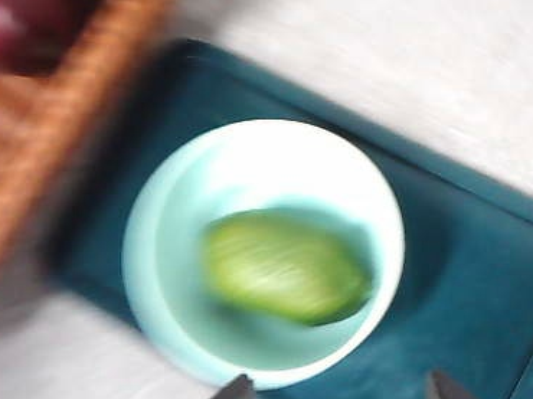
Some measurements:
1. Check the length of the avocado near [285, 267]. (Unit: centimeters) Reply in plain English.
End to end, the avocado near [285, 267] spans about 8.0 cm.
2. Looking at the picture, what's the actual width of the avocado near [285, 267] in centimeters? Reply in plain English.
Measured across, the avocado near [285, 267] comes to 4.4 cm.
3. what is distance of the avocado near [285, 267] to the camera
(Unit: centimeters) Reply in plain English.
The avocado near [285, 267] has a depth from the camera of 28.7 cm.
